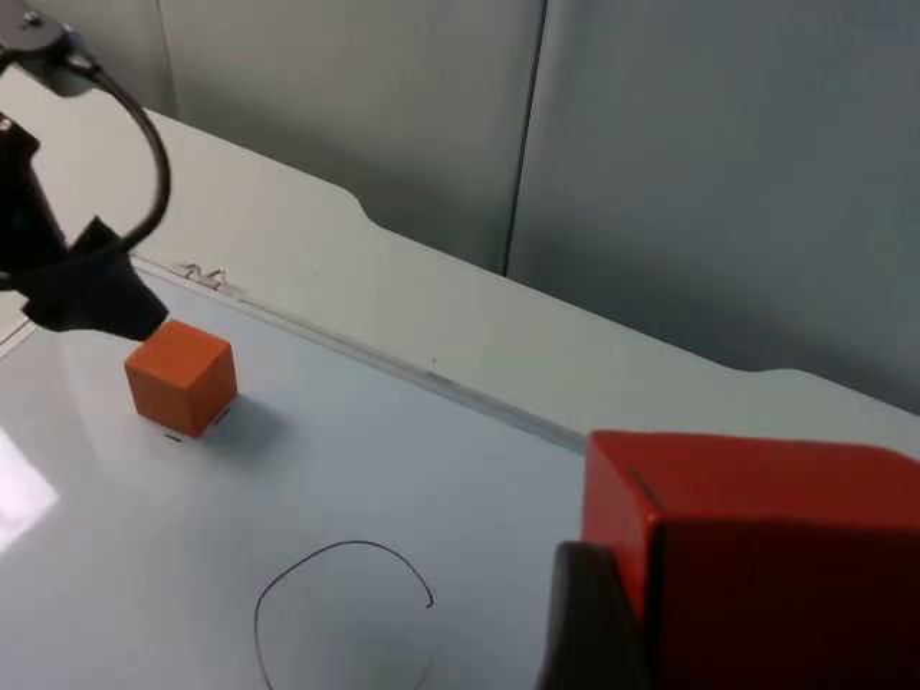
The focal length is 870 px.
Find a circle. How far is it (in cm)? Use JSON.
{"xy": [345, 611], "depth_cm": 52.4}
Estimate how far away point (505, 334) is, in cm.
70.9
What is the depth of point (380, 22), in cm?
73.4
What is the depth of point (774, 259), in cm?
69.3
